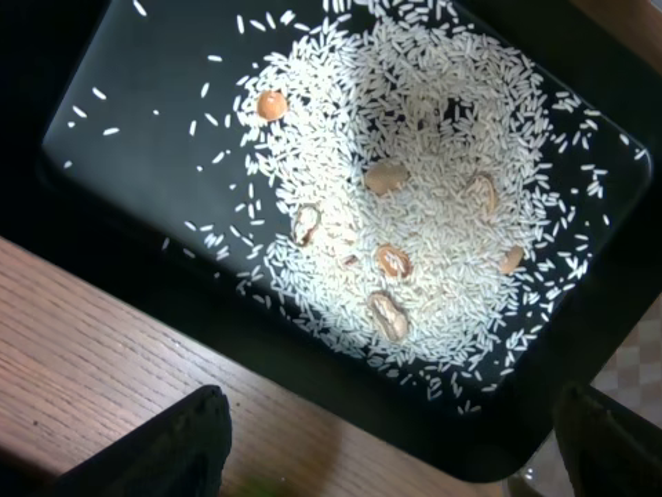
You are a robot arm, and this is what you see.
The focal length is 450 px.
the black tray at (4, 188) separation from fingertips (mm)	188
